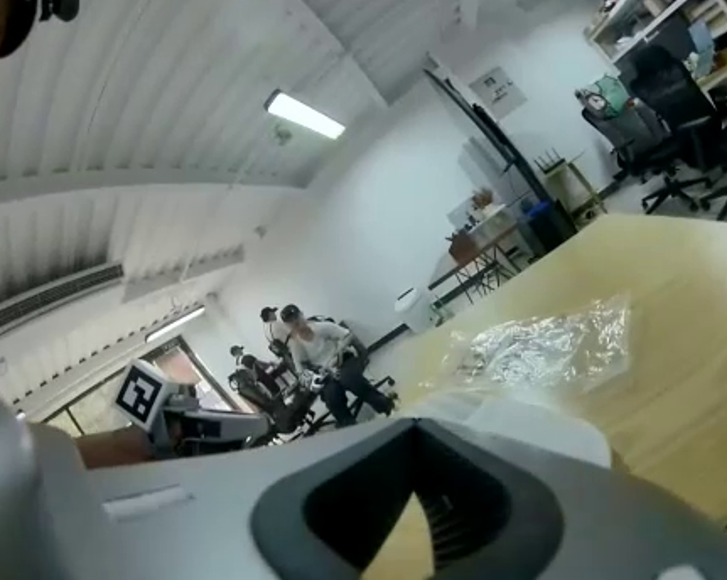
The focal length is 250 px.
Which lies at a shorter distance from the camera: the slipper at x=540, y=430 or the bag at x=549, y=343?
slipper
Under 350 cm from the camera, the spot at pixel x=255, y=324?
no
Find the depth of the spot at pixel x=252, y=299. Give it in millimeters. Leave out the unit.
4884
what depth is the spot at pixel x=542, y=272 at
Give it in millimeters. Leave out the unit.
472
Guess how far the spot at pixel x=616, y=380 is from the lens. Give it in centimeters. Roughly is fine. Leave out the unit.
16
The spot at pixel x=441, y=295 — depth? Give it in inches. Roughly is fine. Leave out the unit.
138
